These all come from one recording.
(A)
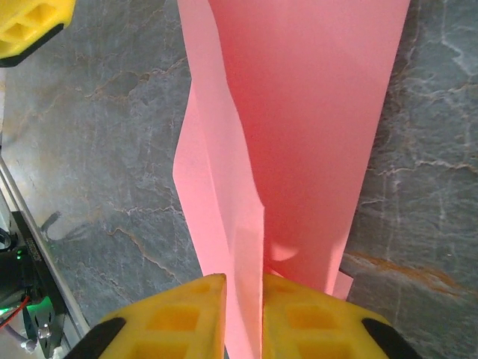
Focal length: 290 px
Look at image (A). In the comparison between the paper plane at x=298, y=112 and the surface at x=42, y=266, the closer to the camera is the paper plane at x=298, y=112.
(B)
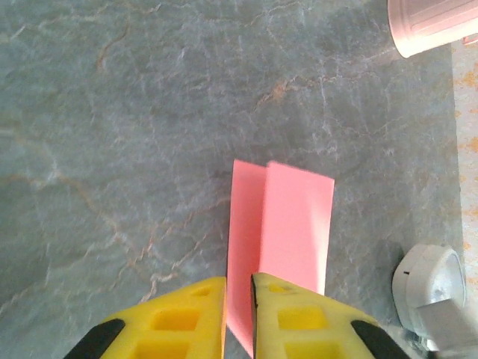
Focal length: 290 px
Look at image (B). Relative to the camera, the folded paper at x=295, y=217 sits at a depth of 181 mm.
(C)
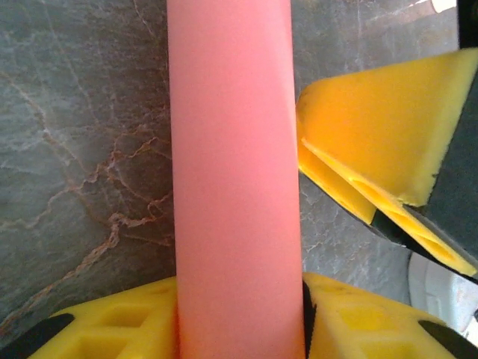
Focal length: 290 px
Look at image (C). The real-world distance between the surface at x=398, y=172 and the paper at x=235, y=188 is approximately 36 mm.
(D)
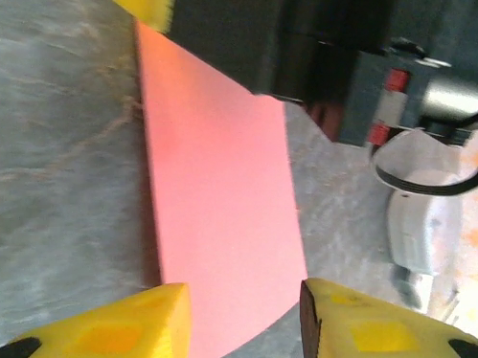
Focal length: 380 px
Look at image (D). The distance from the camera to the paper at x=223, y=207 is 182 mm.
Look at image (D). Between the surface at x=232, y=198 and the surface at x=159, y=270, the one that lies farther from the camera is the surface at x=232, y=198.
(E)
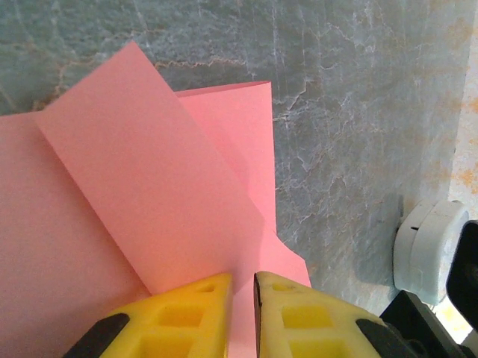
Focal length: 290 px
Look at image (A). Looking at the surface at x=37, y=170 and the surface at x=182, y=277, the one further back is the surface at x=37, y=170.
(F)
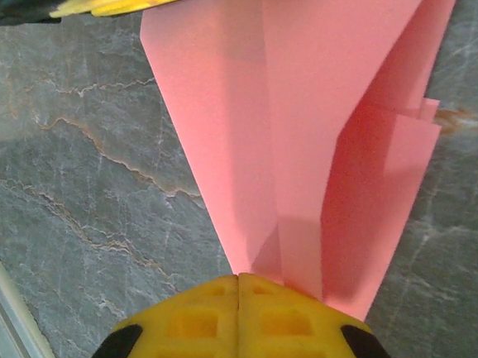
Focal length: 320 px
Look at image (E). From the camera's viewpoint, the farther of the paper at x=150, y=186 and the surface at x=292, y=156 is the surface at x=292, y=156.
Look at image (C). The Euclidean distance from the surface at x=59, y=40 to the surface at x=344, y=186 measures 113 mm.
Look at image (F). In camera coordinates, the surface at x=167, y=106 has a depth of 114 mm.
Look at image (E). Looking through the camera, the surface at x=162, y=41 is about 77 mm away.
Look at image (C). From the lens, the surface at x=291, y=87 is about 76 mm away.
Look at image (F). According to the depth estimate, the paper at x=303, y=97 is 79 mm from the camera.
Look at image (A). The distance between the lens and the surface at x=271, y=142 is 113 mm.
